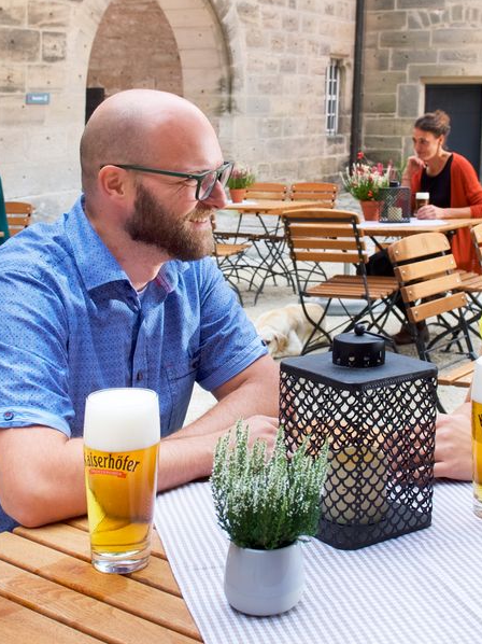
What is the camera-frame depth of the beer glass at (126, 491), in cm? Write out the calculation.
Edges: (121, 388), (121, 573)
Actual size across the view ≈ 23.9 cm
Apparent size = 573 - 388 = 185 px
Focal length ≈ 1140 px
Depth = focal length × actual size / apparent size = 1140 × 23.9 / 185 = 147.3 cm
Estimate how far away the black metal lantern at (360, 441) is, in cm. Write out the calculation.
Edges: (353, 332), (353, 550)
Actual size across the view ≈ 30.0 cm
Apparent size = 550 - 332 = 218 px
Depth = focal length × actual size / apparent size = 1140 × 30.0 / 218 = 156.9 cm
